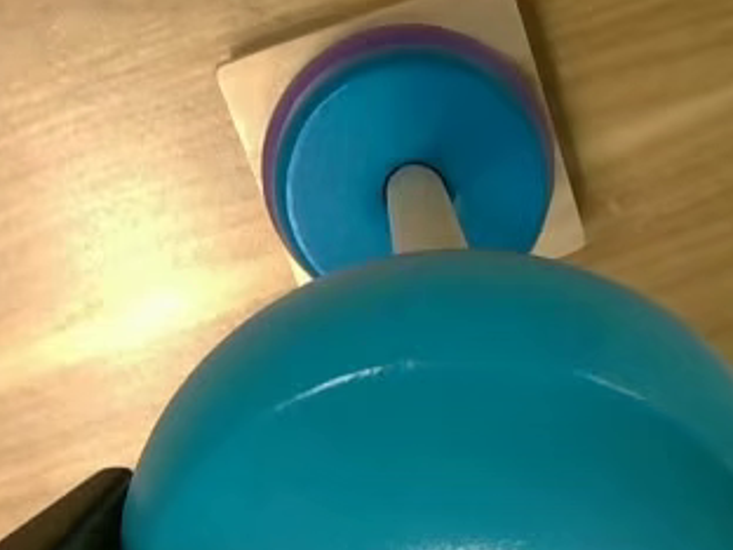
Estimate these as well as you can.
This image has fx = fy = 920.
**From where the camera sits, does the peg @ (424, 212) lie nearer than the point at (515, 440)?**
No.

